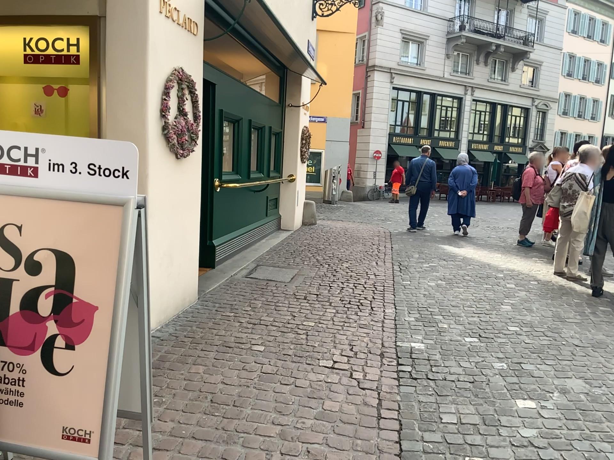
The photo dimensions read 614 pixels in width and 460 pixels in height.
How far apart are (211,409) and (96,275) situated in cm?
126

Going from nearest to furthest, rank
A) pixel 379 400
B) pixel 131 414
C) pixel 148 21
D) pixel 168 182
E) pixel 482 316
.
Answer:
1. pixel 131 414
2. pixel 379 400
3. pixel 148 21
4. pixel 168 182
5. pixel 482 316

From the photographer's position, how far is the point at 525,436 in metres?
2.53

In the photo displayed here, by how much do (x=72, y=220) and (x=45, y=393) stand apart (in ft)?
1.91

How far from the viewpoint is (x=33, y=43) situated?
11.4ft

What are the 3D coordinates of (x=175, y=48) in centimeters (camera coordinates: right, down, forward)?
(-92, -132, 369)

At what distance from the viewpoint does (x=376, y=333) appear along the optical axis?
403 centimetres

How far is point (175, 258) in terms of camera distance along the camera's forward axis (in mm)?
3930

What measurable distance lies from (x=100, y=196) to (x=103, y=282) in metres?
0.29

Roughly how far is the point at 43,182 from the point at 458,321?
3.55 m

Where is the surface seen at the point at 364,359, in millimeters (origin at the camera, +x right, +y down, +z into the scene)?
(427, 883, 3490)

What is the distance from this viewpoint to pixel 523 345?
3.78 m

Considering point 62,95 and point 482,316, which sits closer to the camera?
point 62,95

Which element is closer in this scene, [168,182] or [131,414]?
[131,414]

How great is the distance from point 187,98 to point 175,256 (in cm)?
121

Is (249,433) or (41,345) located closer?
(41,345)

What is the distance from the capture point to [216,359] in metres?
3.31

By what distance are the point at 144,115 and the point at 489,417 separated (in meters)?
2.78

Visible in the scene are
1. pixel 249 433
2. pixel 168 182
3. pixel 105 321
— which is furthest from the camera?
pixel 168 182

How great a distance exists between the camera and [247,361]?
10.8 feet

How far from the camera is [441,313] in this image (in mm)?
4562

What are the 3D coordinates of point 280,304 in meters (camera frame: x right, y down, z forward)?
(-0.19, 0.68, 4.66)

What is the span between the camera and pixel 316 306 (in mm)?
4637
